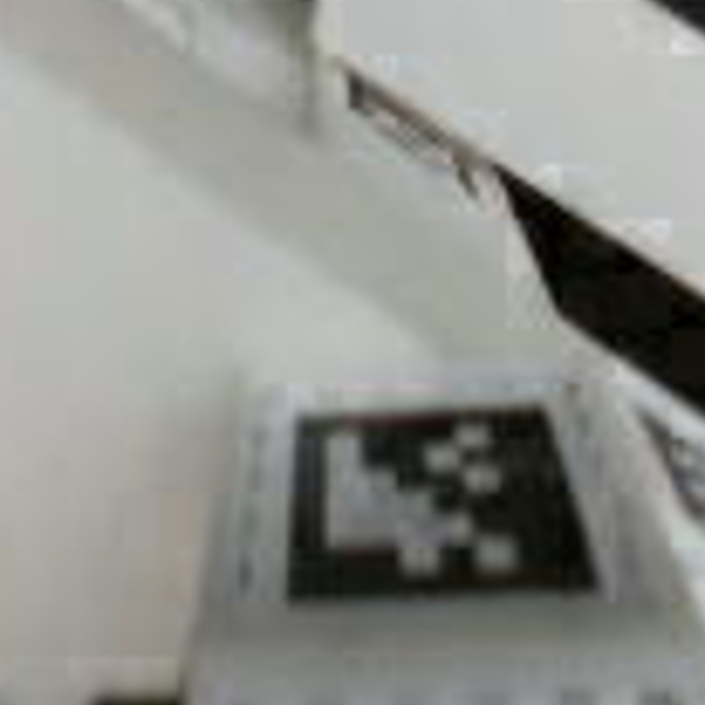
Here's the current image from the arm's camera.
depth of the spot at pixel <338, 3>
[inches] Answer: 6.1
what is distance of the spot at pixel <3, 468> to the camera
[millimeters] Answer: 94
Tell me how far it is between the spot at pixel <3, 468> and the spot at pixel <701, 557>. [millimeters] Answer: 59
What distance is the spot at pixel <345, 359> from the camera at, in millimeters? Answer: 94
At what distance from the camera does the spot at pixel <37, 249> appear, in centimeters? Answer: 9.1
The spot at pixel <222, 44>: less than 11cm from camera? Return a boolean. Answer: false
